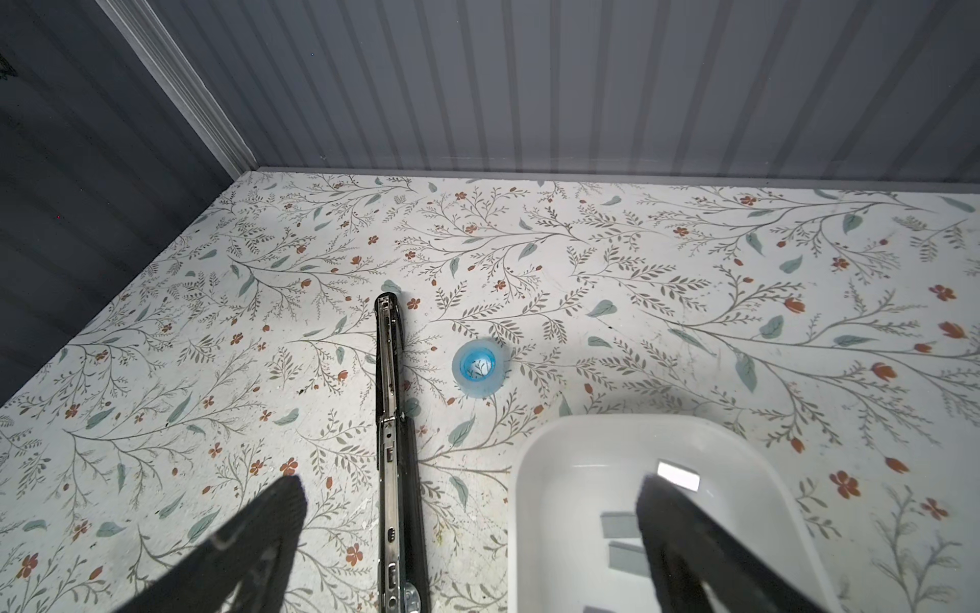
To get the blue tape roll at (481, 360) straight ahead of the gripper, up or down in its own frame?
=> down
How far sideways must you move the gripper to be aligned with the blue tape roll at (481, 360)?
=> 13 mm right
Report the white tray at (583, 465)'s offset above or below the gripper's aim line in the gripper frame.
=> 148 mm down
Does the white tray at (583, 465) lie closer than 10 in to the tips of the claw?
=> yes
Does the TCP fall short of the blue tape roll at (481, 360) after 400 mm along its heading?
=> no
